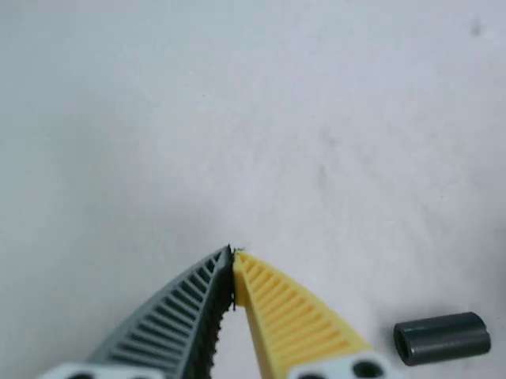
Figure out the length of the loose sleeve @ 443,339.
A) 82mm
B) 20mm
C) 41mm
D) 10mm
C

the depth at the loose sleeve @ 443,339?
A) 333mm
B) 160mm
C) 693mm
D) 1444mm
B

